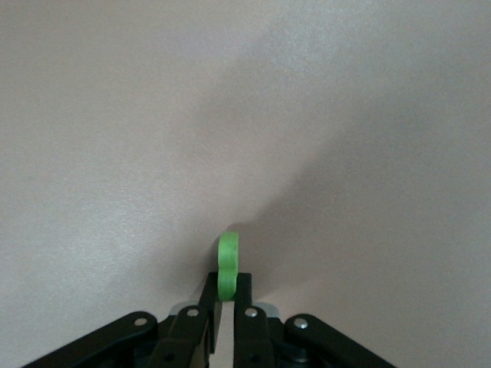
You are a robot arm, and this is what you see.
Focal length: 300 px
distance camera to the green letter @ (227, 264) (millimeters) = 142
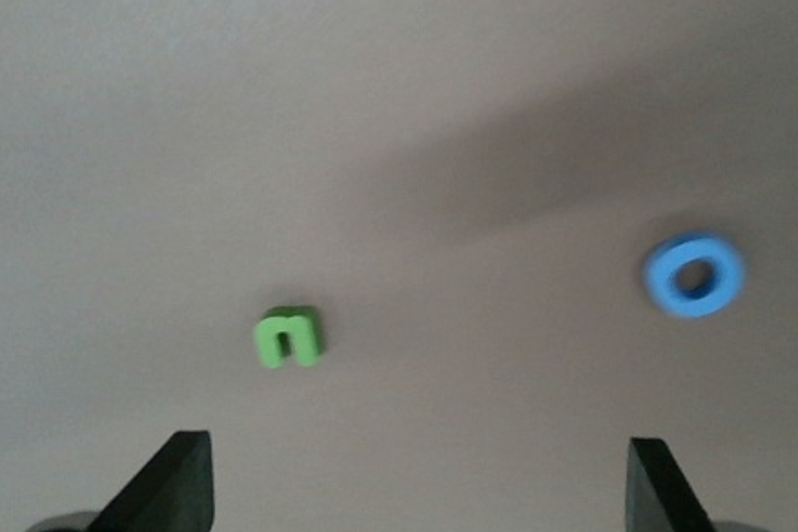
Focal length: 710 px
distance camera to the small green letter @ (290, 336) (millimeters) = 288
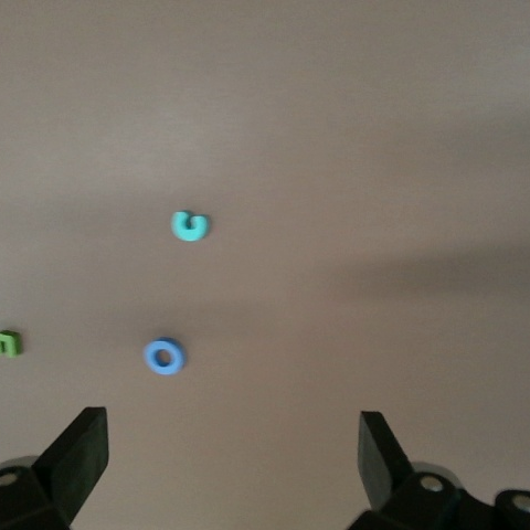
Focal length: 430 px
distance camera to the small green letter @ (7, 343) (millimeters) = 397
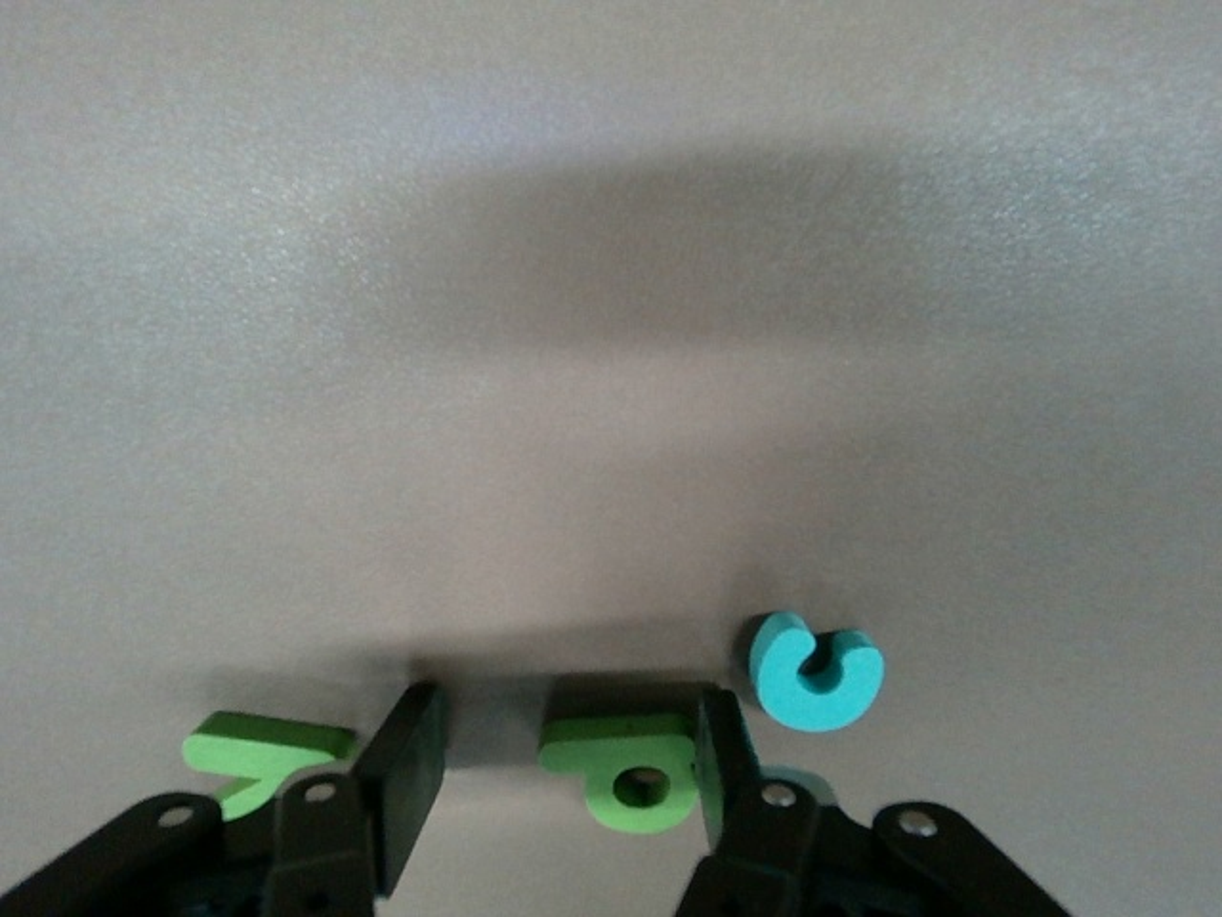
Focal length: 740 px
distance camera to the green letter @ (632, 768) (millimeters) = 157
